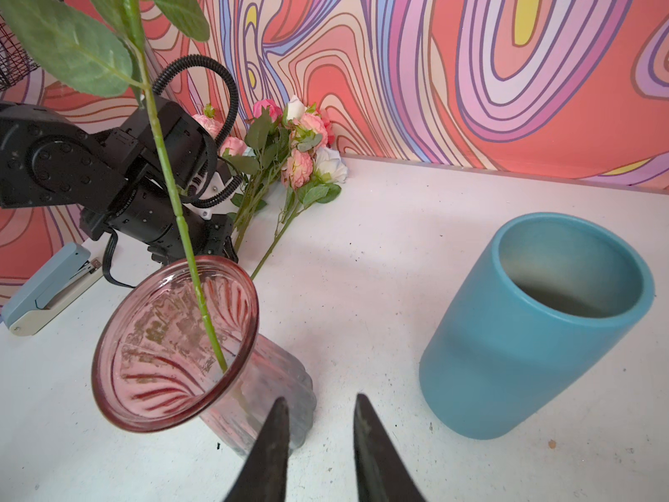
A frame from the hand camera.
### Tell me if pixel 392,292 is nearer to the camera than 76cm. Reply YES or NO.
YES

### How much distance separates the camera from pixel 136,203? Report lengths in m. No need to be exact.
0.25m

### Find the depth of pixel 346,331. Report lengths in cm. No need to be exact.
38cm

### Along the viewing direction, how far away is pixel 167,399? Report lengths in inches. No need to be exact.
6in

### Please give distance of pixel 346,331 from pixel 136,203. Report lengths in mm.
274mm

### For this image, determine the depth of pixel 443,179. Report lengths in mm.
535mm

